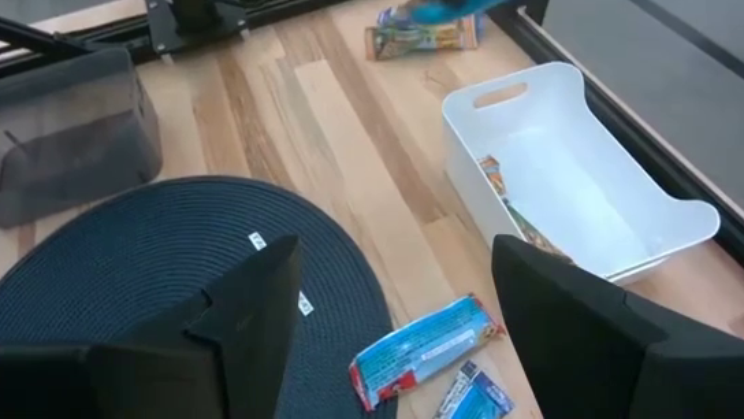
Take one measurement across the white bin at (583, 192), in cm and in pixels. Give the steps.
Actual size ~ 20.3 cm
Edges: (464, 87), (645, 270)
Size in pixels = sqrt((645 - 464)**2 + (270 - 87)**2) = 257 px
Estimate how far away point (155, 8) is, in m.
0.621
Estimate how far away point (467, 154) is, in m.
0.367
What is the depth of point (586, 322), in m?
0.070
